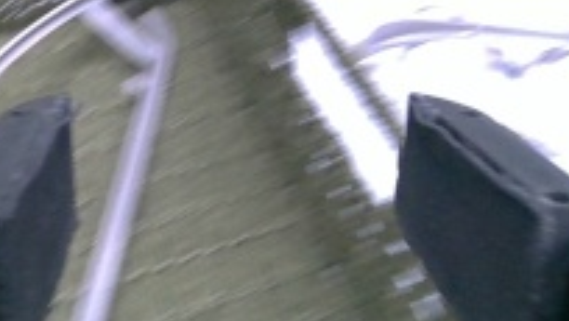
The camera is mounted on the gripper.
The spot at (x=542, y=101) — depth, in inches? 14.7
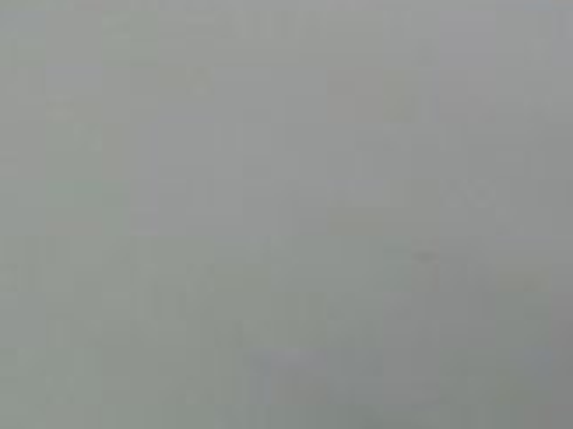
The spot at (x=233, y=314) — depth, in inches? 10.0
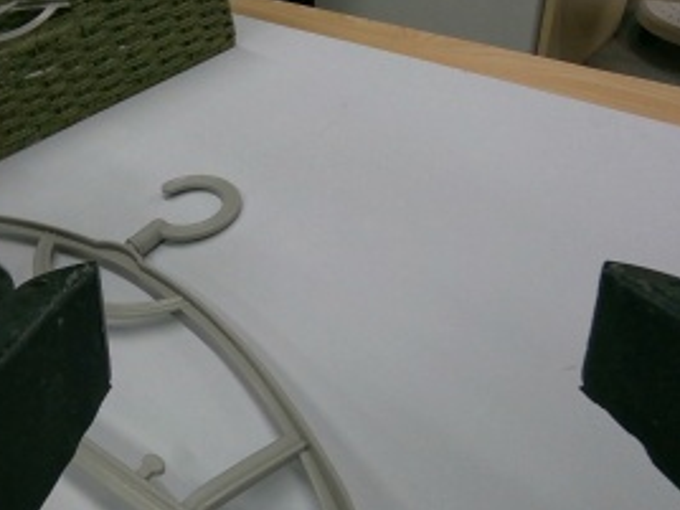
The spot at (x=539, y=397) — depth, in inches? 9.4
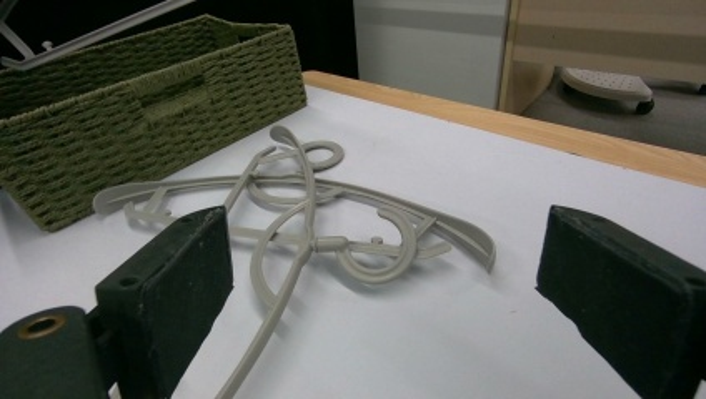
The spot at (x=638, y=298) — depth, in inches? 2.7
